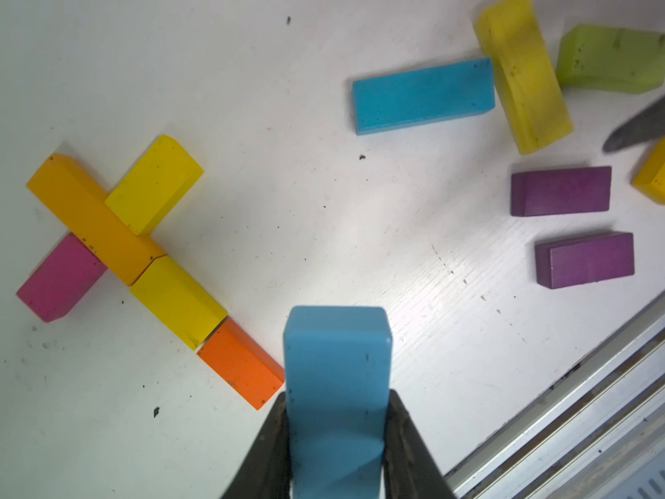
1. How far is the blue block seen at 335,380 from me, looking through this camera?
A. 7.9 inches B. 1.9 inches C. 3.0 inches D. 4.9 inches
C
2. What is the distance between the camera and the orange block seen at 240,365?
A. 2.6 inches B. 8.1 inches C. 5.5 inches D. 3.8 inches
B
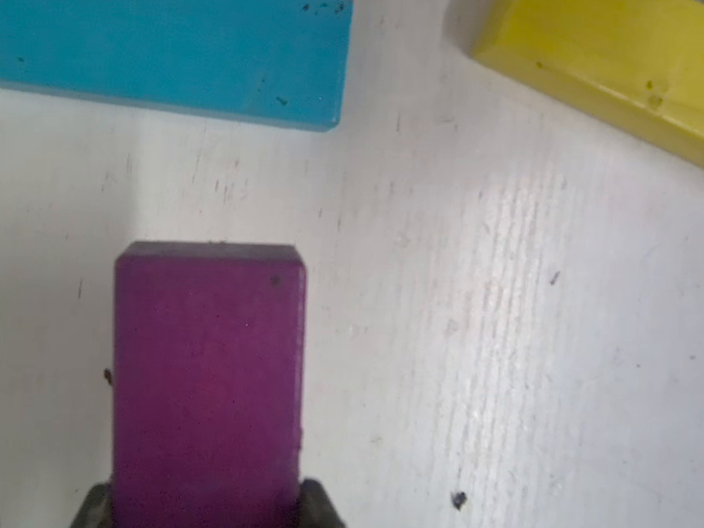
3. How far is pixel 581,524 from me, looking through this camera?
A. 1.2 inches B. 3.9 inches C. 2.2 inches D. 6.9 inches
D
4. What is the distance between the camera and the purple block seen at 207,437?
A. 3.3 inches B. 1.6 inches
A
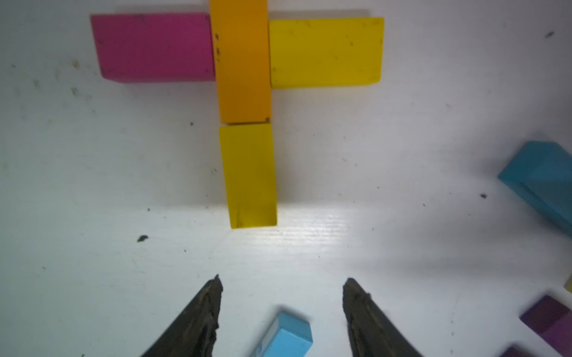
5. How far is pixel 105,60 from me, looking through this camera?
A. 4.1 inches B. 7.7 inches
A
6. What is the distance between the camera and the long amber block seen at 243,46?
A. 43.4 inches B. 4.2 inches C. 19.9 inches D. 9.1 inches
B
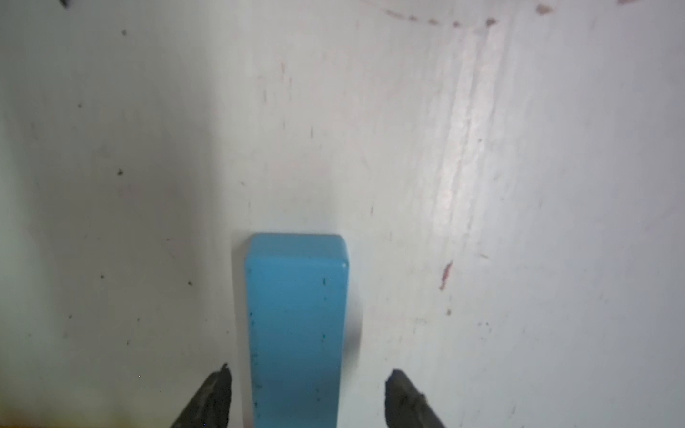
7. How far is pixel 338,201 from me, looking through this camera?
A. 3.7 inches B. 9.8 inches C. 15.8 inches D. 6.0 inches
A
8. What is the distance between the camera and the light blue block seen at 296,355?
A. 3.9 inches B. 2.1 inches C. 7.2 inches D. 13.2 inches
A
